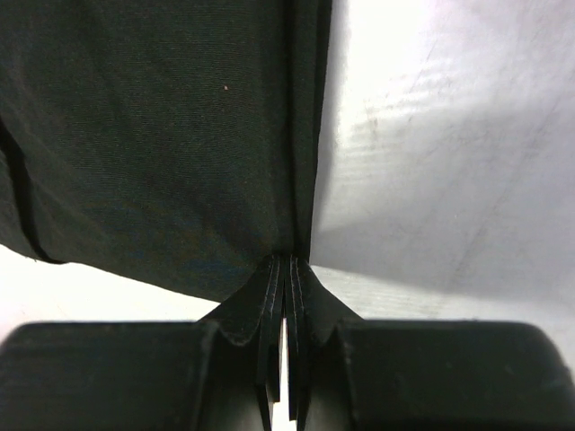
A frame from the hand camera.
Under 20 centimetres from the camera, point x=450, y=55?
Yes

distance from camera to point x=248, y=242? Roughly is fine. Don't use digits.
Fifteen centimetres

How much distance separates the camera from point x=524, y=151? Roughly is fine. Don't use digits.
Ten centimetres

Give me the depth of point x=415, y=180. Roughly is fine. Don't use digits.
Twelve centimetres

Tell which is farther away: point x=162, y=261 or point x=67, y=65.
Point x=162, y=261

How far away from the viewer does point x=229, y=57 sit? Roughly is fine. Don't use digits.
Eleven centimetres

Between point x=450, y=55 and point x=162, y=261, what's the distance? Roughly is fine. Don't use digits.
Sixteen centimetres

